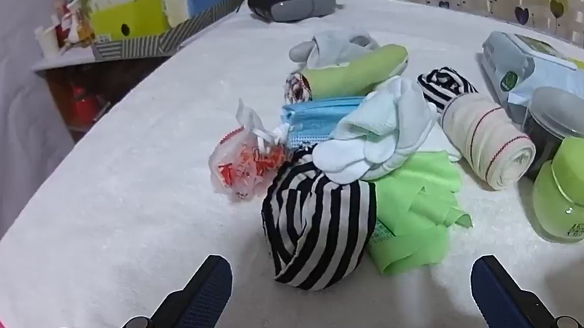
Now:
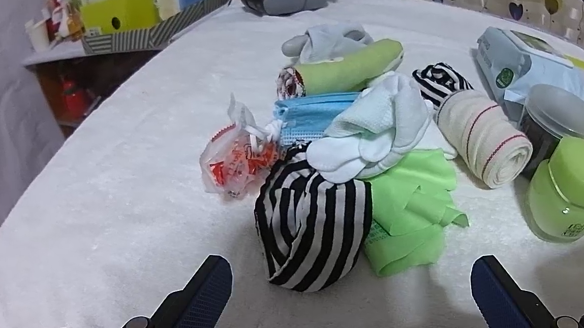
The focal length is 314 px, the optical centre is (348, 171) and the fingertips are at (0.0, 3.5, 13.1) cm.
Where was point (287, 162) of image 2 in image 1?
[294, 164]
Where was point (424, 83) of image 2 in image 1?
[429, 87]
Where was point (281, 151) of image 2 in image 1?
[288, 153]
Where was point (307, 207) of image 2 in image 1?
[312, 207]
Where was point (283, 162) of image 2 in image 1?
[290, 164]
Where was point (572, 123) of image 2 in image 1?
[575, 124]
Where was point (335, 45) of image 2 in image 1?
[341, 51]
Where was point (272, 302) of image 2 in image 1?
[279, 301]
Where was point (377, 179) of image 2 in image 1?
[382, 180]
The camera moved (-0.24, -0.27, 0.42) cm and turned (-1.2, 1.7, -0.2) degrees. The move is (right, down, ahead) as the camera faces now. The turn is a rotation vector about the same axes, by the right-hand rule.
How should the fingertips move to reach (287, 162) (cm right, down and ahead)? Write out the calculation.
Match in image 1: (294, 164)
Lens distortion: small
With the camera's turn undone = (294, 164) rotated by (1.2, -1.7, 0.2) degrees = (284, 157)
Disparity in y = 157 - 162 = -5 px, too small to triangulate
Depth ≈ 18.0 cm
Right of the camera = (x - centre x) * depth / focal length = (287 - 348) * 18.0 / 314 = -3.5 cm
Down from the camera = (y - centre y) * depth / focal length = (162 - 171) * 18.0 / 314 = -0.5 cm
Offset = (right, down, depth) - fingertips = (-3.5, -0.5, 18.0) - (0.0, 3.5, 13.1) = (-3.5, -4.0, 4.9) cm
Between the fingers? no
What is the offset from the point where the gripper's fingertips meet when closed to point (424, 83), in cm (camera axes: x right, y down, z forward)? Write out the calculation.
Match in image 1: (429, 87)
Lens distortion: small
With the camera's turn undone = (429, 87) rotated by (1.2, -1.7, 0.2) degrees = (420, 81)
Disparity in x = 420 - 424 = -4 px, too small to triangulate
Depth ≈ 28.0 cm
Right of the camera ≈ 7.1 cm
Down from the camera ≈ -8.2 cm
Offset = (right, down, depth) - fingertips = (7.1, -8.2, 28.0) - (0.0, 3.5, 13.1) = (7.1, -11.7, 14.9) cm
Between the fingers? no
